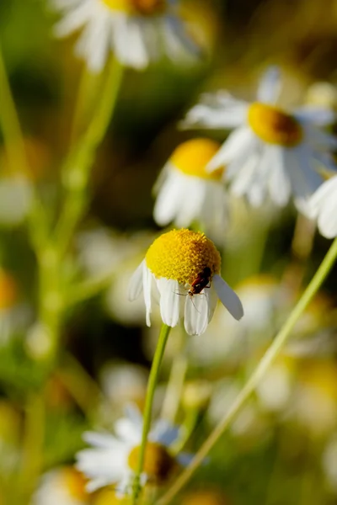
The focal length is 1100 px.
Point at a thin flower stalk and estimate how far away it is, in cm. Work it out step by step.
Position in the image: (149, 405)
Edge pixels: (132, 504), (164, 324)
Span in pixels = √((164 - 132)² + (504 - 324)²) = 183 px
True span ≈ 2.0 cm
Distance = focal length × true span / span in pixels = 1100 × 2.0 / 183 = 12.0 cm
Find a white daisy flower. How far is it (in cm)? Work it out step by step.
Position in the image: (126, 454)
Edge pixels: (77, 465), (188, 454)
Span in pixels = √((188 - 77)² + (465 - 454)²) = 112 px
True span ≈ 1.5 cm
Distance = focal length × true span / span in pixels = 1100 × 1.5 / 112 = 14.7 cm
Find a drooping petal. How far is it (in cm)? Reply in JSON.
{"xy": [147, 290], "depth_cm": 12.2}
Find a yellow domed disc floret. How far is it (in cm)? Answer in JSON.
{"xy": [182, 256], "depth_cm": 11.8}
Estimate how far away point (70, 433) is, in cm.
20.4
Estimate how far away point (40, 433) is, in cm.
20.6
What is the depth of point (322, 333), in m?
0.20
